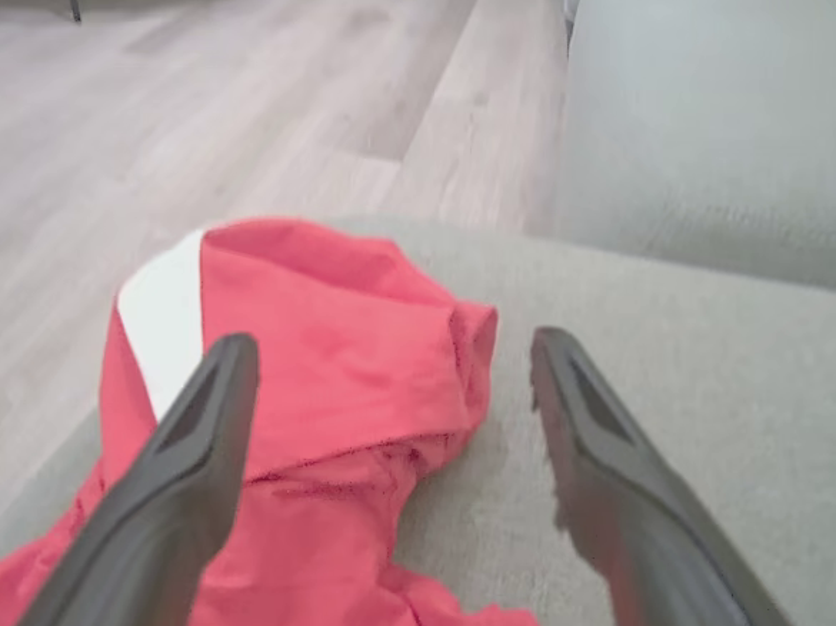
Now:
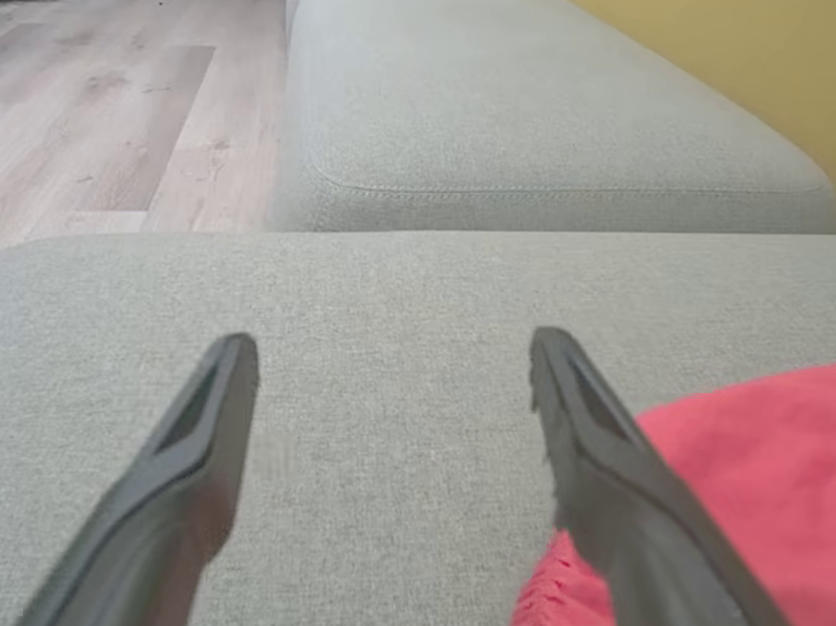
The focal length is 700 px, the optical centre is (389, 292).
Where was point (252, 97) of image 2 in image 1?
[515, 52]
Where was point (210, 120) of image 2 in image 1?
[471, 72]
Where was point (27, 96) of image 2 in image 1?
[295, 22]
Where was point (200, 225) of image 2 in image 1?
[455, 187]
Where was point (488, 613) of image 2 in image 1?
out of view
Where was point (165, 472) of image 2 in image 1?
on the gripper
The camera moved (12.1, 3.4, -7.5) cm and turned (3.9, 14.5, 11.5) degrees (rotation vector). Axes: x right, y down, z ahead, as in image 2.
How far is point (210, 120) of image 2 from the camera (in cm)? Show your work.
Same point in image 1: (471, 72)
Lens distortion: small
With the camera's turn undone = (471, 72) rotated by (-3.9, -14.5, -11.5) degrees = (254, 127)
Disparity in x = 254 − 210 = 44 px
Pixels from centre = 254 − 389 = -135 px
Depth = (focal length × move right − pixels from centre × move ahead) / disparity = (700 × 12.1 − (-135) × (-7.5)) / 44 = (8470 − 1012.5) / 44 = 7457.5 / 44 = 169.5 cm
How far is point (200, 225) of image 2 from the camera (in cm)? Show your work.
Same point in image 1: (455, 187)
Lens distortion: small
With the camera's turn undone = (455, 187) rotated by (-3.9, -14.5, -11.5) degrees = (260, 241)
Disparity in x = 260 − 200 = 60 px
Pixels from centre = 260 − 389 = -129 px
Depth = (focal length × move right − pixels from centre × move ahead) / disparity = (700 × 12.1 − (-129) × (-7.5)) / 60 = (8470 − 967.5) / 60 = 7502.5 / 60 = 125.0 cm
